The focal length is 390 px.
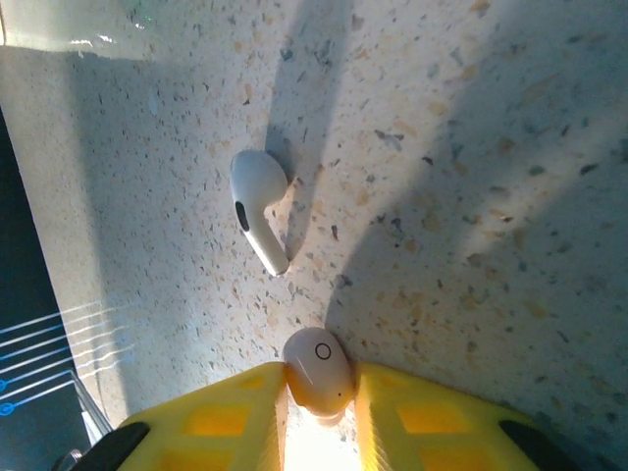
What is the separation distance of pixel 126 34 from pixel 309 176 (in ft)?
0.38

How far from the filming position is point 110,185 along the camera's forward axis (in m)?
0.21

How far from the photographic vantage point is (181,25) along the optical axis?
0.387 ft

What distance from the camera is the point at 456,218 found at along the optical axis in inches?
2.62

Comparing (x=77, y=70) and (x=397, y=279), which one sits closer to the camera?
(x=397, y=279)

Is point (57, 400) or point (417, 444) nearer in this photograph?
point (417, 444)

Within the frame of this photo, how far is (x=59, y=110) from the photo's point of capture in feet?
0.84

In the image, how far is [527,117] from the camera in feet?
0.18

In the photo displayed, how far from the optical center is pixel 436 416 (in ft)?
0.23

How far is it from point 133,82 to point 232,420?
14.1 cm

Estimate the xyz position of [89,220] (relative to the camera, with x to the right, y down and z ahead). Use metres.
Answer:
(-0.157, -0.013, 0.265)

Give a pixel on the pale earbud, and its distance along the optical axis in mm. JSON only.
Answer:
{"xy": [319, 371], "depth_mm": 89}

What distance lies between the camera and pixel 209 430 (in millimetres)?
72

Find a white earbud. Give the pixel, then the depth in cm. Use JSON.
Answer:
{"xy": [257, 208], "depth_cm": 9.1}

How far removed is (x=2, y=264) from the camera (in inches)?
20.81

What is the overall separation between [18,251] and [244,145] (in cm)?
59.2

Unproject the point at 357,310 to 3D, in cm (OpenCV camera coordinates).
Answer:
(1.0, 1.7, 9.0)

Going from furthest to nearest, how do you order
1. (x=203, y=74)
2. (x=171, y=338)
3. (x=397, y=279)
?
(x=171, y=338) > (x=203, y=74) > (x=397, y=279)
